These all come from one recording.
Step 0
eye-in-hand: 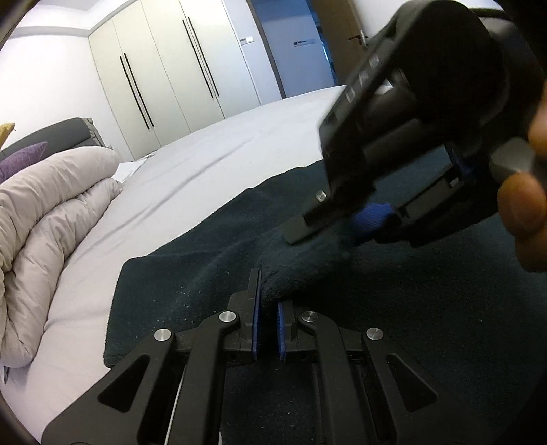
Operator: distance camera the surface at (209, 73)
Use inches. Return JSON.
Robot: {"result_in": 68}
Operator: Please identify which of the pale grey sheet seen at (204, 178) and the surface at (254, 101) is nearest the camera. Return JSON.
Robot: {"result": "pale grey sheet seen at (204, 178)"}
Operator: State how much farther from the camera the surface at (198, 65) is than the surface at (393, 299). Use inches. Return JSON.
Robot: {"result_in": 60}
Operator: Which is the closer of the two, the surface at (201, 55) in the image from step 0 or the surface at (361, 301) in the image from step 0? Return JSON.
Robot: {"result": "surface at (361, 301) in the image from step 0"}
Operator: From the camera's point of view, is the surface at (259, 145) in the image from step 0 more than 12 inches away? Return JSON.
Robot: {"result": true}
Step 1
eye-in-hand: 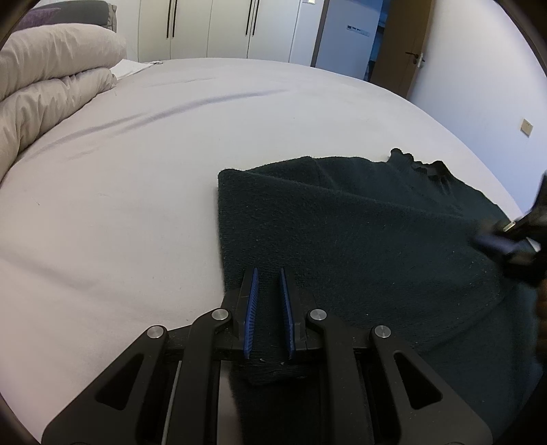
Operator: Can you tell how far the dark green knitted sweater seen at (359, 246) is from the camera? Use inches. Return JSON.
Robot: {"result_in": 5}
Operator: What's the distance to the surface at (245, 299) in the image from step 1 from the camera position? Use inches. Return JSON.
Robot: {"result_in": 3}
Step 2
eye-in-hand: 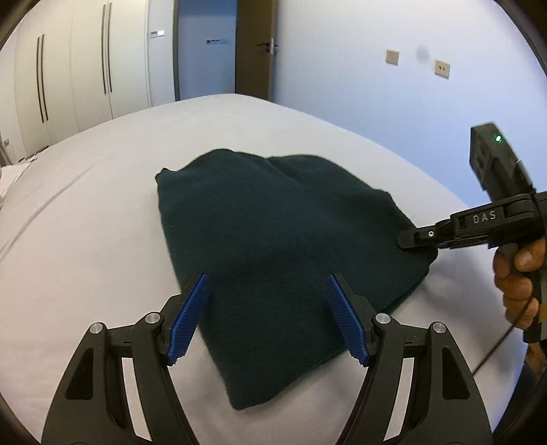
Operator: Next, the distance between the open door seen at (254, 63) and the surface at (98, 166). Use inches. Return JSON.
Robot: {"result_in": 110}
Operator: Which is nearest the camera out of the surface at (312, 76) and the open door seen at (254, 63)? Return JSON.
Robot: {"result": "surface at (312, 76)"}
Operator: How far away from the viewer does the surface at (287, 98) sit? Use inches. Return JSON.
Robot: {"result_in": 86}
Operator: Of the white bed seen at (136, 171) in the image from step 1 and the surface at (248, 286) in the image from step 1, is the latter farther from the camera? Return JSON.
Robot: {"result": false}
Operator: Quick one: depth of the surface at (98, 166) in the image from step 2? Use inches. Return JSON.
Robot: {"result_in": 15}
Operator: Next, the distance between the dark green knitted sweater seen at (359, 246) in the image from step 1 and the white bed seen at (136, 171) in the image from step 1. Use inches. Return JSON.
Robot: {"result_in": 8}
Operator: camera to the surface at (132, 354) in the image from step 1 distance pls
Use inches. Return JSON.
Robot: {"result_in": 2}
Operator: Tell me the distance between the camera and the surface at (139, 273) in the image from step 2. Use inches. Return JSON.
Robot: {"result_in": 8}
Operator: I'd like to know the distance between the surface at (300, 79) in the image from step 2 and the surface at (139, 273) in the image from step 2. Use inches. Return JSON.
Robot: {"result_in": 93}
